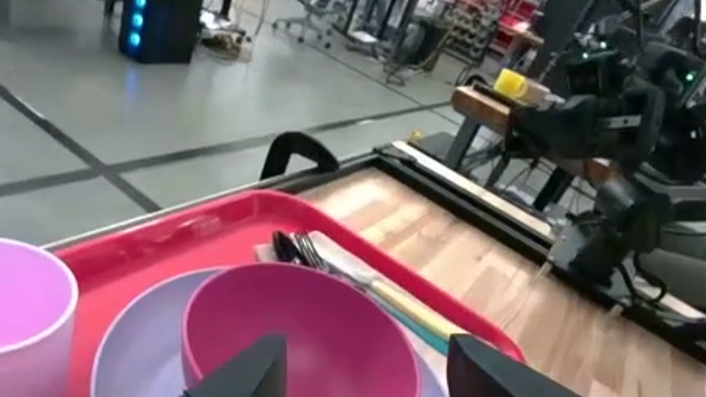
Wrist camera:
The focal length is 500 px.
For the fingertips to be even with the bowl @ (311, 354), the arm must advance twenty-two centimetres.
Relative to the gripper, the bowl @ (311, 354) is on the left.
